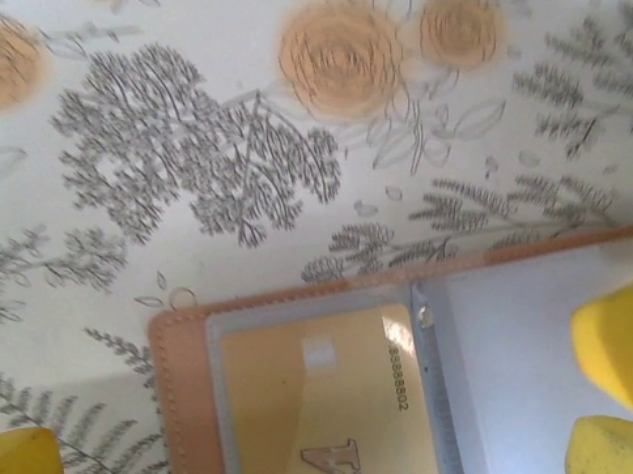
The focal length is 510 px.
1. Checking: how far is the gold credit card at <310, 431> from my camera right now?
A) 29.6 centimeters
B) 13.8 centimeters
B
2. How far is the card holder at <178, 444> to the point at <88, 103>?
A) 10.3 centimeters
B) 21.1 centimeters
A
3. Straight-line distance, the gold credit card at <310, 431> to the point at <64, 48>?
A) 13.4 centimeters
B) 8.7 centimeters
A
